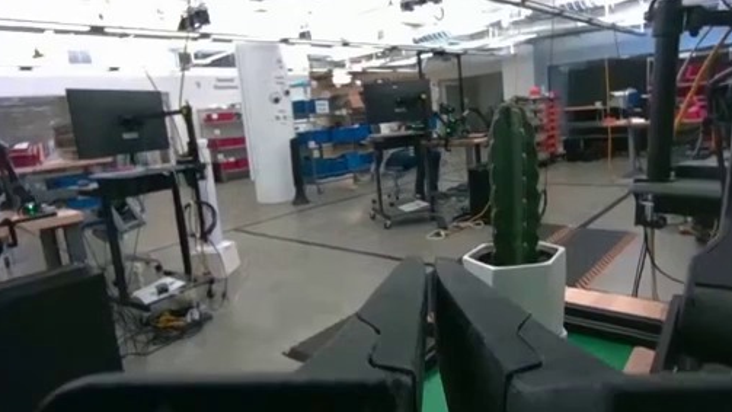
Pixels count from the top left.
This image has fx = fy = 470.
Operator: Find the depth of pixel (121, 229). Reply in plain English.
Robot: Maybe 10.8 ft.
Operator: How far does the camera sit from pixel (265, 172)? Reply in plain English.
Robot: Roughly 18.9 ft from the viewpoint.
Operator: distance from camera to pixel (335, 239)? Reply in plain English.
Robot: It's roughly 14.6 ft from the lens.
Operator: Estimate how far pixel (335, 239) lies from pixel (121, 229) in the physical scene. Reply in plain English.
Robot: It's about 5.9 ft.
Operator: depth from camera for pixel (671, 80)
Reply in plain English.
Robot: It's 3.1 ft away.
